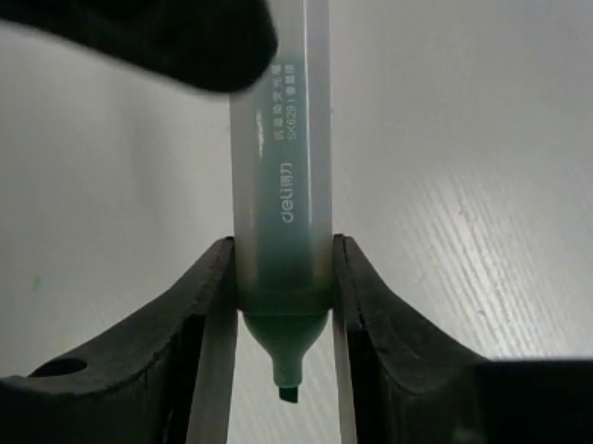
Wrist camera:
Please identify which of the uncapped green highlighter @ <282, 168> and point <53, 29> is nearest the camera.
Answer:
Pretty sure it's point <53, 29>.
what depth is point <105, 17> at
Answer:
Point <105, 17> sits about 7.2 cm away.
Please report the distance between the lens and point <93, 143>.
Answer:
It's 29.8 cm away.
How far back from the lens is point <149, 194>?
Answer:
Somewhere near 29.8 cm.
